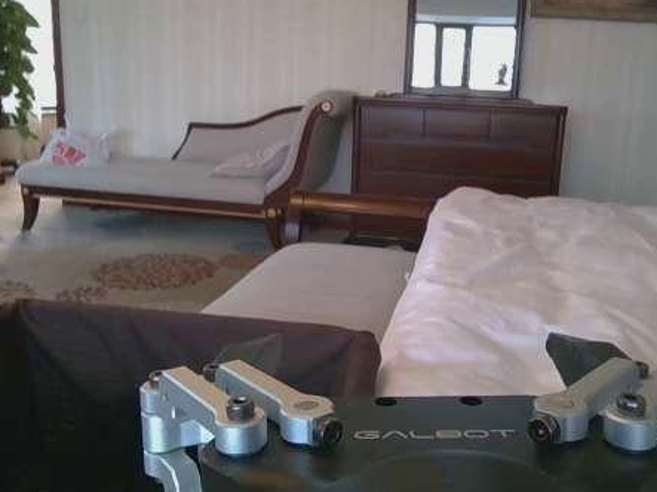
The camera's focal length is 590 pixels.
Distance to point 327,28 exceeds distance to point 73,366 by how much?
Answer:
290 cm
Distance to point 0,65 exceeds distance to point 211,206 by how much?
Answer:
177 cm
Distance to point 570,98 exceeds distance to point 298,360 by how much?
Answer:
271 cm
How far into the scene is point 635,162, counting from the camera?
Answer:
336 cm
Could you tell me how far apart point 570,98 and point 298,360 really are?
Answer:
326 cm
